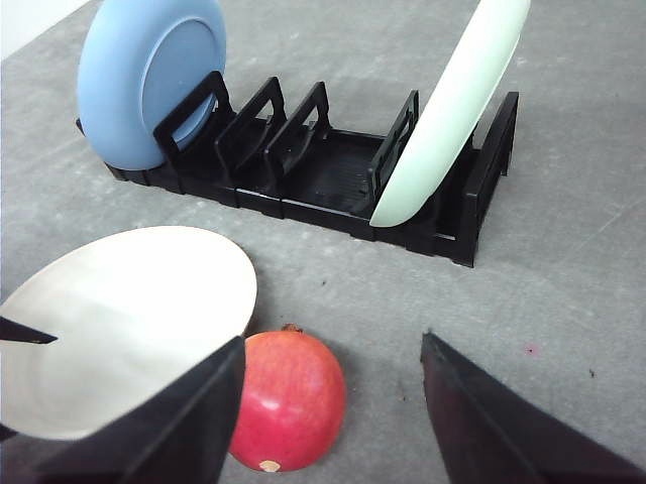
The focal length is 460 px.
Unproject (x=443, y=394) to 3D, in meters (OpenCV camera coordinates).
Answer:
(0.025, 0.035, 0.103)

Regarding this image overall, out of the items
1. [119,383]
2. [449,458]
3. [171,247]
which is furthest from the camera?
[171,247]

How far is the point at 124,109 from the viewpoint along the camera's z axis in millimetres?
385

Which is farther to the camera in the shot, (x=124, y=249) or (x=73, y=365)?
(x=124, y=249)

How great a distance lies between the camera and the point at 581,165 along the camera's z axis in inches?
15.56

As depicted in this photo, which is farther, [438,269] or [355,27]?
[355,27]

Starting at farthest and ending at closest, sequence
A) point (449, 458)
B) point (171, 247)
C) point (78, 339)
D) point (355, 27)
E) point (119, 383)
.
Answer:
point (355, 27)
point (171, 247)
point (78, 339)
point (119, 383)
point (449, 458)

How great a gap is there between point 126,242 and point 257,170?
139 millimetres

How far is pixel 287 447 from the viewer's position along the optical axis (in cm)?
24.5

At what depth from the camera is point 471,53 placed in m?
0.23

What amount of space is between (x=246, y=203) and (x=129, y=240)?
4.33 inches

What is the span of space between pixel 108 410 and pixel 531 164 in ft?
1.29

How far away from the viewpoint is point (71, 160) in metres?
0.56

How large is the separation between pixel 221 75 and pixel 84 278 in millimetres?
242

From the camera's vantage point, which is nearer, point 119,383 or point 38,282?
point 119,383

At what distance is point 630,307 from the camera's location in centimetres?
30.8

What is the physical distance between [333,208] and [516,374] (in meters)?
0.19

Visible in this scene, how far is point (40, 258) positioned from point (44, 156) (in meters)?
0.18

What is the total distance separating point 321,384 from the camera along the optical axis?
0.26 metres

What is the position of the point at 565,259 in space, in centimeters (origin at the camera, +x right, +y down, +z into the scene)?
(17.4, 1.4, 34.1)

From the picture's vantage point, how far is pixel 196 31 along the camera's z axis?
0.41 meters

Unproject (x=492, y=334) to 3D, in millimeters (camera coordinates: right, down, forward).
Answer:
(110, 64, 315)

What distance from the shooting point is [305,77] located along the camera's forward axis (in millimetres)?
573
